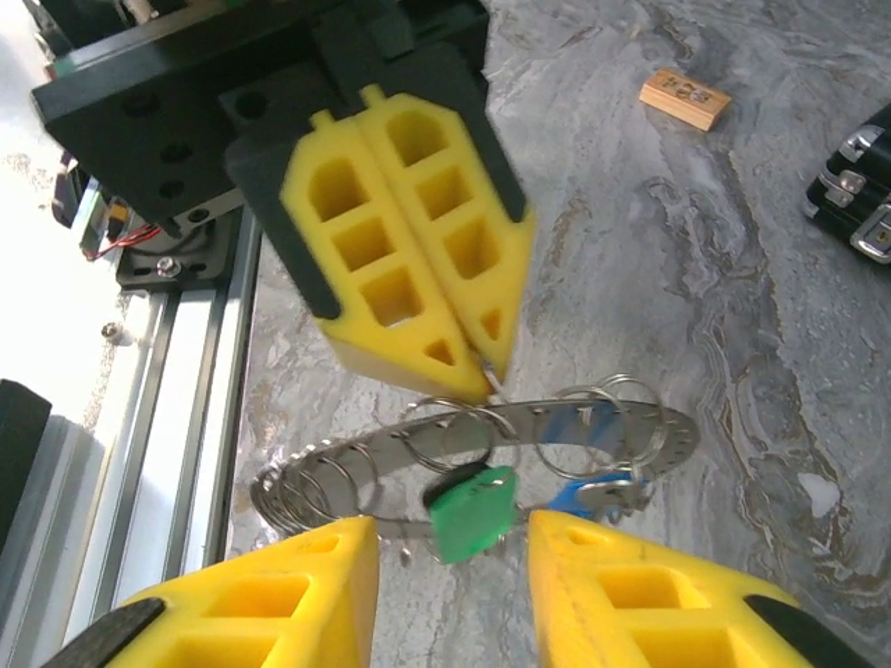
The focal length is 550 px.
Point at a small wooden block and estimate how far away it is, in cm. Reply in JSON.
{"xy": [685, 98], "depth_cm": 40.6}
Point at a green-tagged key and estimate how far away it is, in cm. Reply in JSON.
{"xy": [471, 508], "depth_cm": 12.3}
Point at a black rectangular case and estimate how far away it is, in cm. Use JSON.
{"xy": [856, 195], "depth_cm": 31.4}
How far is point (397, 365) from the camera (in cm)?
10.8
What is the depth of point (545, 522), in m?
0.085
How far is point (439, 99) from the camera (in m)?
0.108
